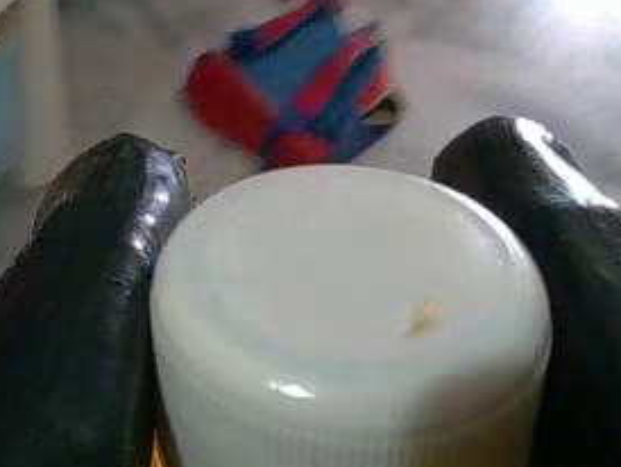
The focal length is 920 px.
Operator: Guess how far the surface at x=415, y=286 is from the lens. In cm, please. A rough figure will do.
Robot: Somewhere near 6 centimetres.
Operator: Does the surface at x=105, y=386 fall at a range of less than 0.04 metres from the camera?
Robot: no
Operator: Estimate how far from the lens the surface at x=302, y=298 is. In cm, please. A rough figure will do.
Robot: It's 6 centimetres away.
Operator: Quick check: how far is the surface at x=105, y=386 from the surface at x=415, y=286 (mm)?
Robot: Around 22 millimetres, point to point.
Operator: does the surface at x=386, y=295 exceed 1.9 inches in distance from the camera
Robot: yes
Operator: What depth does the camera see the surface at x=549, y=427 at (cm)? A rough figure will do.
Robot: 7 centimetres.
